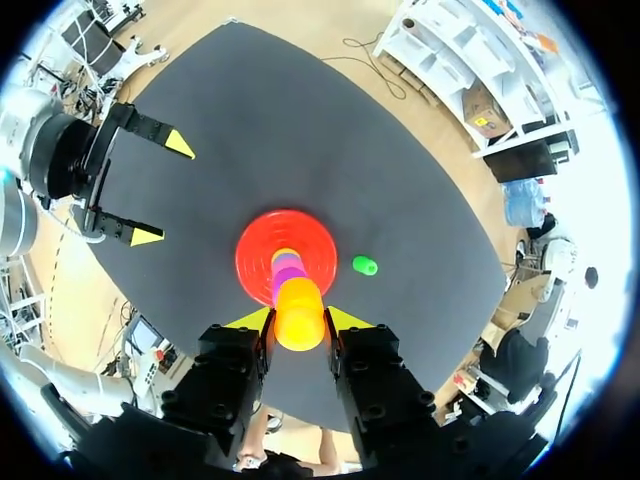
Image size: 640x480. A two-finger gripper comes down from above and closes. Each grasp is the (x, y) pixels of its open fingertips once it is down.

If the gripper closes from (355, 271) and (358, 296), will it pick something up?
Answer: No

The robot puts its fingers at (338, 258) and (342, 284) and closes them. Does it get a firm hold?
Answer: No

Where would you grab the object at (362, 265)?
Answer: [[357, 276], [369, 252]]

